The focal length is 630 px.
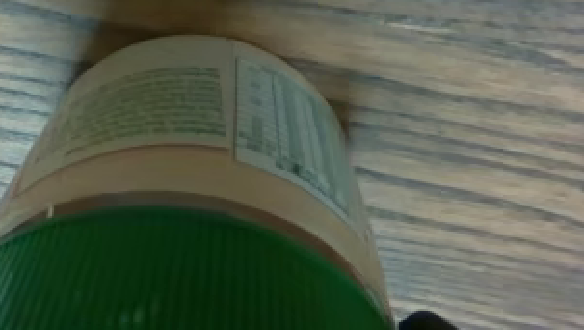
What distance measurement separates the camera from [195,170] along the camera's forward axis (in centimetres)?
8.5

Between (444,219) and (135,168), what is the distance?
93mm

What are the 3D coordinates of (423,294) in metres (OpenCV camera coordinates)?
(0.032, 0.032, 0.169)

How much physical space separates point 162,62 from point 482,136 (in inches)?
2.87

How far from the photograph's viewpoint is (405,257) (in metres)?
0.16

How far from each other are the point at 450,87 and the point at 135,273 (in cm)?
9.0

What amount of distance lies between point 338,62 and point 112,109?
0.05m

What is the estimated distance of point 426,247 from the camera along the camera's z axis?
0.16 m

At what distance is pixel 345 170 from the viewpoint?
123mm

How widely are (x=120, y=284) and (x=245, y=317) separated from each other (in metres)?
0.01

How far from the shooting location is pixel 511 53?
0.441 ft

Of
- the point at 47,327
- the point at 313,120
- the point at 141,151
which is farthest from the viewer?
the point at 313,120

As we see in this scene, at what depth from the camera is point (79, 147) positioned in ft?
0.30

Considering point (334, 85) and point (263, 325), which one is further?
point (334, 85)

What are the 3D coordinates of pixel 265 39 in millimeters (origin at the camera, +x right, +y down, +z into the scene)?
(-6, -26, 129)

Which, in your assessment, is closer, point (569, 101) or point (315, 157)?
point (315, 157)

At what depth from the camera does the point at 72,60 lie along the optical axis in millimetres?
128

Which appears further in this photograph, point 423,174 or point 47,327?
point 423,174

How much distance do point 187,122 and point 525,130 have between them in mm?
82

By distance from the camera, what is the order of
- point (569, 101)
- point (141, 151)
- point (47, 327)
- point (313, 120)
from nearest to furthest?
point (47, 327), point (141, 151), point (313, 120), point (569, 101)

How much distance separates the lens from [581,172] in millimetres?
151

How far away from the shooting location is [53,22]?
123mm

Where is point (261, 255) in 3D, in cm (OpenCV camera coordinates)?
(-0.4, 1.1, 7.6)
